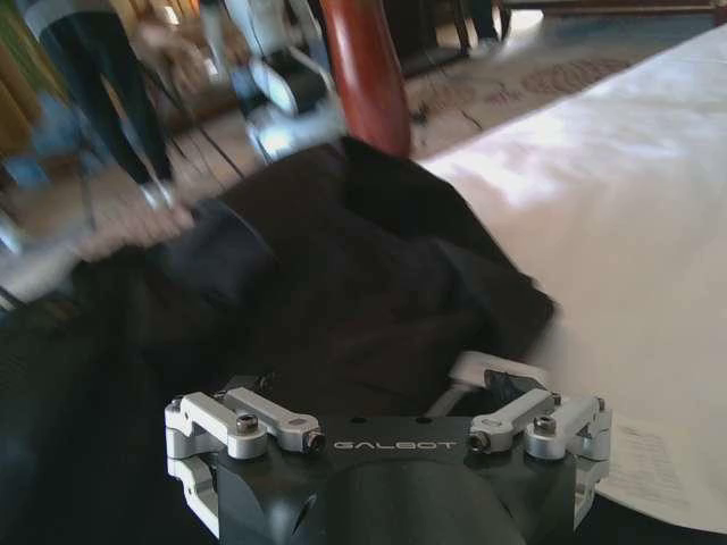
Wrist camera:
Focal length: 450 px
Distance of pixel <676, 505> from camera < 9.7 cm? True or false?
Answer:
false
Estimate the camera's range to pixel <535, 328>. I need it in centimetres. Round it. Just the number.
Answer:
27
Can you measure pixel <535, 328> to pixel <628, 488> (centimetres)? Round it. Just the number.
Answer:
9
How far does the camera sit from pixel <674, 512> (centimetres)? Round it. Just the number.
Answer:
19
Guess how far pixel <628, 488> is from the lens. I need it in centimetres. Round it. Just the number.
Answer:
21
